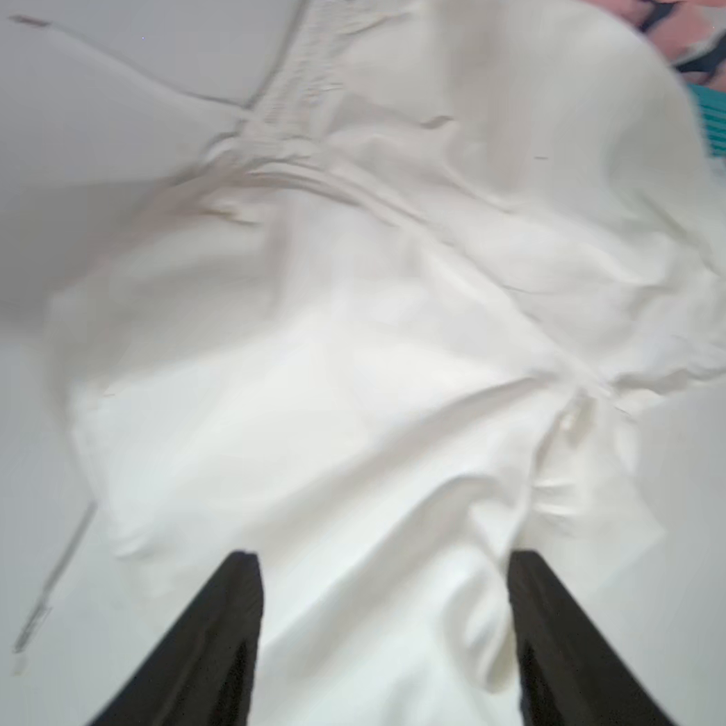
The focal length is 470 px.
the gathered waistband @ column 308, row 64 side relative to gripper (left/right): left
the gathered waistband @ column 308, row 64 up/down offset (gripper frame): up by 0.083 m
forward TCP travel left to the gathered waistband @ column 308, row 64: 0.340 m
